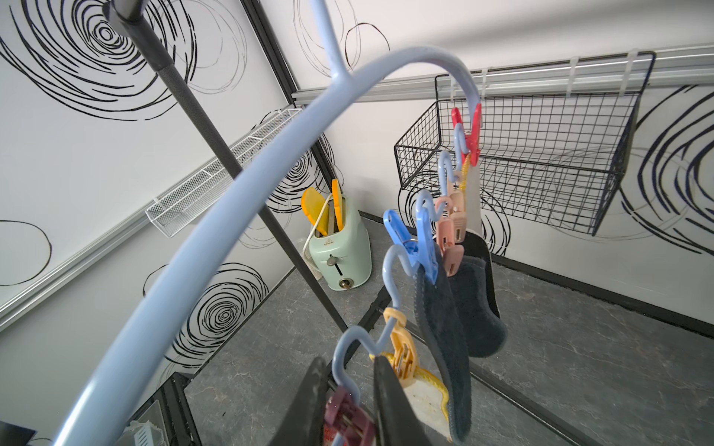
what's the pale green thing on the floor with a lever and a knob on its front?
It's a toaster with some yellow utensils stuck in the top.
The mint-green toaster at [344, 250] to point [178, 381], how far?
About 59.1 centimeters apart.
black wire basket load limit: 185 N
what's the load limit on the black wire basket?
The black wire basket's load limit is 185 N.
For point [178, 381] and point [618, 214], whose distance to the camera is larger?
My answer is point [178, 381].
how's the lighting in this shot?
bright and fairly even
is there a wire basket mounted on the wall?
yes, a black one
